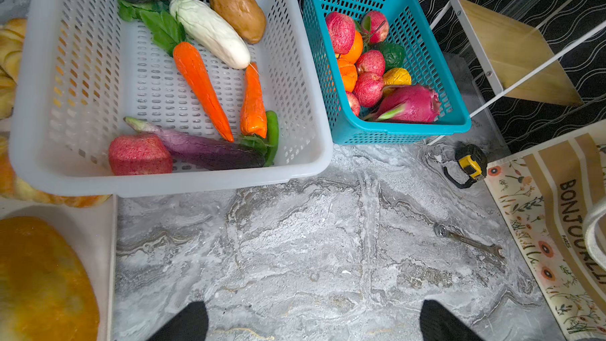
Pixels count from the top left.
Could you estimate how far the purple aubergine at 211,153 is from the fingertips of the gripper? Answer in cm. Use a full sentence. The Euclidean distance from the gripper fingertips to the purple aubergine at 211,153 is 23.4 cm.
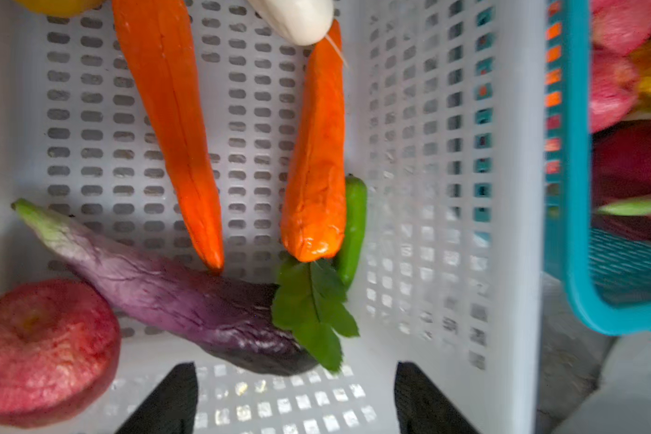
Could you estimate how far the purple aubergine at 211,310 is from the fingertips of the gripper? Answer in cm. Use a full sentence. The Euclidean distance from the gripper fingertips to the purple aubergine at 211,310 is 7.1 cm.
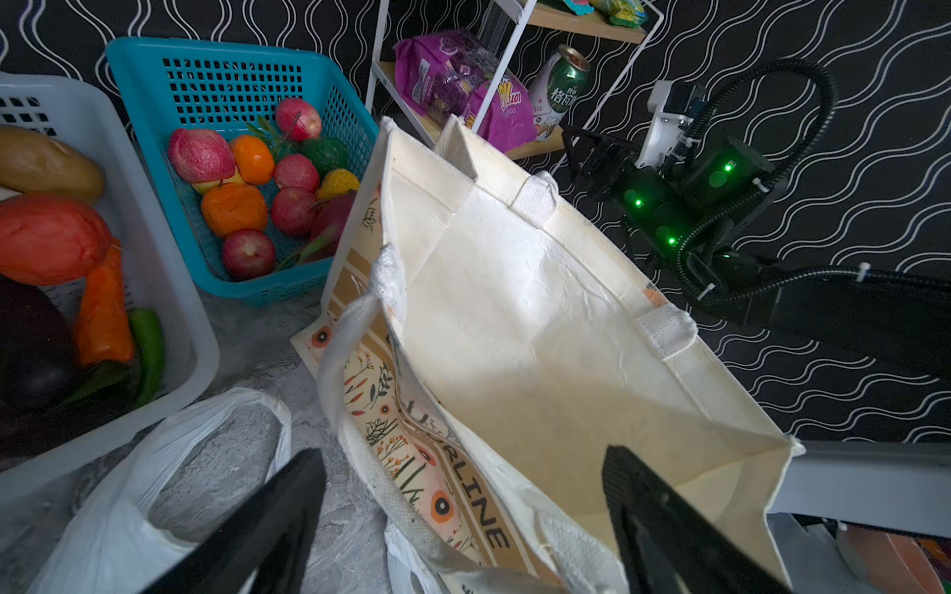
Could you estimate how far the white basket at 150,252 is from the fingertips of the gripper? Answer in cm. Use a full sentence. The Euclidean distance from the gripper fingertips to the white basket is 36.3 cm.
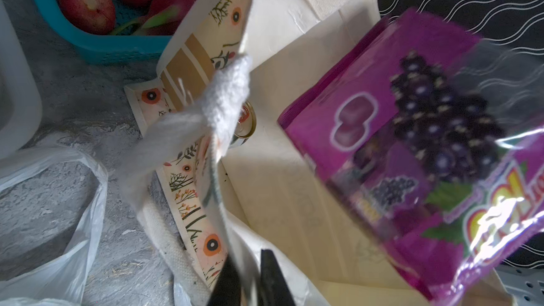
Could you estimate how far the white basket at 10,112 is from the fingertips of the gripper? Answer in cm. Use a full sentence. The Euclidean distance from the gripper fingertips to the white basket at 10,112 is 18.8 cm.
